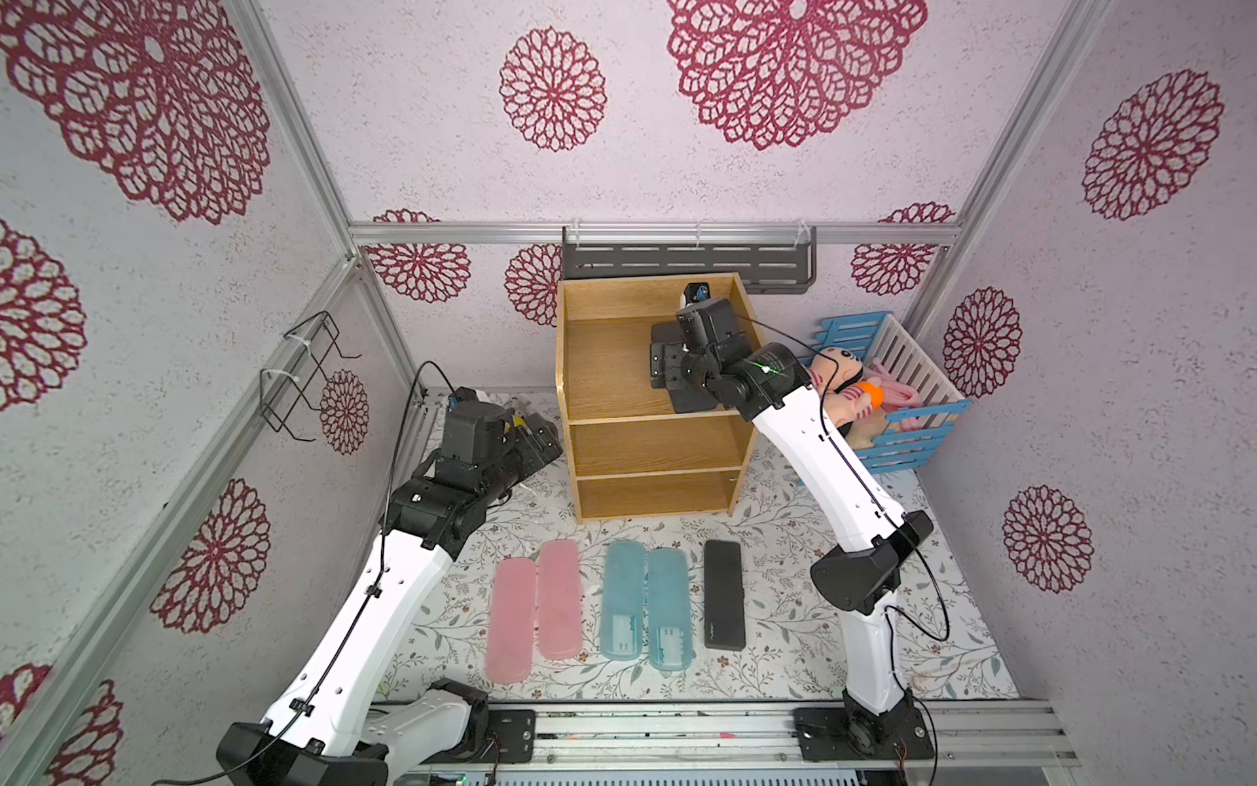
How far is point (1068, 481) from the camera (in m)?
0.76
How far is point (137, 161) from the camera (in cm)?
55.7
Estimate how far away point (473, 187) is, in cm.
90.0
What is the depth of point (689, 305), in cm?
57.9
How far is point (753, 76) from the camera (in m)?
0.77
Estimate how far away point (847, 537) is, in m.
0.52
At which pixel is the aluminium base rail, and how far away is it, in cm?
(707, 741), 76.1 cm
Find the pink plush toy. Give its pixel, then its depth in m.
(897, 395), 1.047 m
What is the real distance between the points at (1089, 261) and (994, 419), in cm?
29.6
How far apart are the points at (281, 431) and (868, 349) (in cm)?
121.2
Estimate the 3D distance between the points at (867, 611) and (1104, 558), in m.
0.44
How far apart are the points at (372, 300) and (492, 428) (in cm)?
69.2
